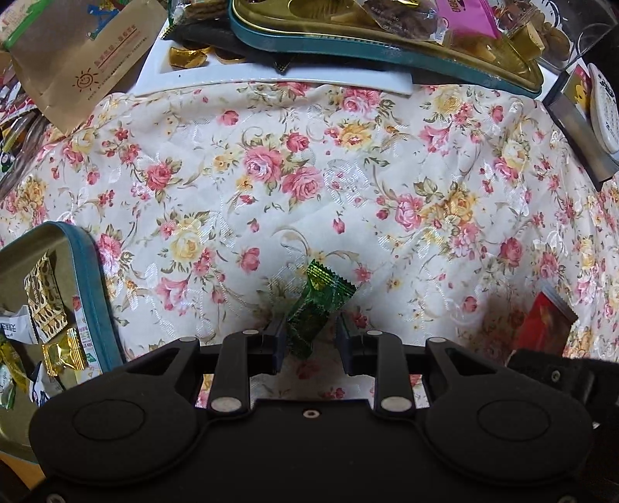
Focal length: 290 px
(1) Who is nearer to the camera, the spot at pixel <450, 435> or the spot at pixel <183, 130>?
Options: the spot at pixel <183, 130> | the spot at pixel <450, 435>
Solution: the spot at pixel <450, 435>
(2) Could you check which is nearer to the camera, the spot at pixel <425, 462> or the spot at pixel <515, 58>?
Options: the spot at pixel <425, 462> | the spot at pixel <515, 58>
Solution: the spot at pixel <425, 462>
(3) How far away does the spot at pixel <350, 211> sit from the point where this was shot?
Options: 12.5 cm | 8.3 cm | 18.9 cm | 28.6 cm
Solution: 18.9 cm
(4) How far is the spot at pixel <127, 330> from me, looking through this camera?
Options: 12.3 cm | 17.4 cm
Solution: 17.4 cm
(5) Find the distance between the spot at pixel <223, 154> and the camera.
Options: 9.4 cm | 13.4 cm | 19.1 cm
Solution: 19.1 cm
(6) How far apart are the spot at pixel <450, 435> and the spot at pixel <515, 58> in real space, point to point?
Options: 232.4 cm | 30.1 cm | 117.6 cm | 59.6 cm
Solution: 30.1 cm
